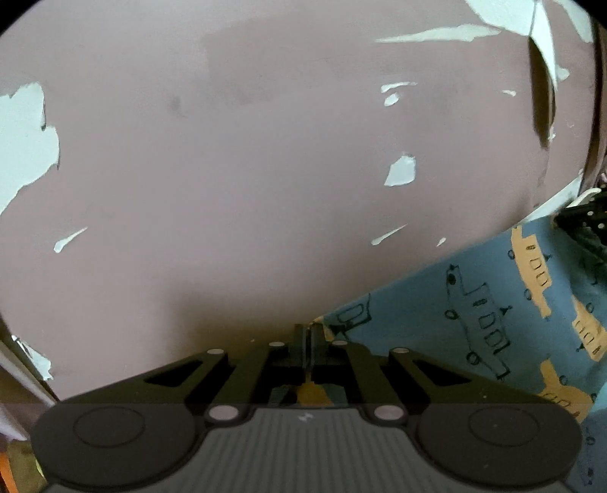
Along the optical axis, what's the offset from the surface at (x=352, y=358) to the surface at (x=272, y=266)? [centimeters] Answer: 9.2cm.
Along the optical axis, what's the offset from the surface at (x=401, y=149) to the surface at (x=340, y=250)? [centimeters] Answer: 2.6cm.
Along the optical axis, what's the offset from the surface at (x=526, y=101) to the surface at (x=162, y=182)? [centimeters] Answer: -6.7cm.
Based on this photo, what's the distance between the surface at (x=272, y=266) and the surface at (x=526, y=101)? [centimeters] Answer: 30.5cm.
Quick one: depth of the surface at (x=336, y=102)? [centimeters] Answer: 13.9cm.
